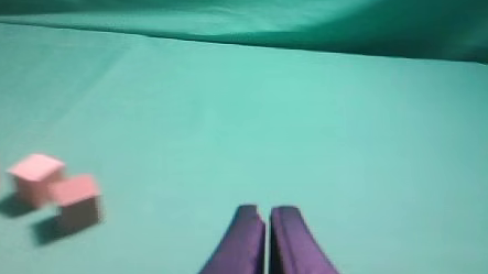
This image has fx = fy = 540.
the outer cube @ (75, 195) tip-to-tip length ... 4.0 centimeters
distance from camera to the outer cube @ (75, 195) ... 41.6 centimeters
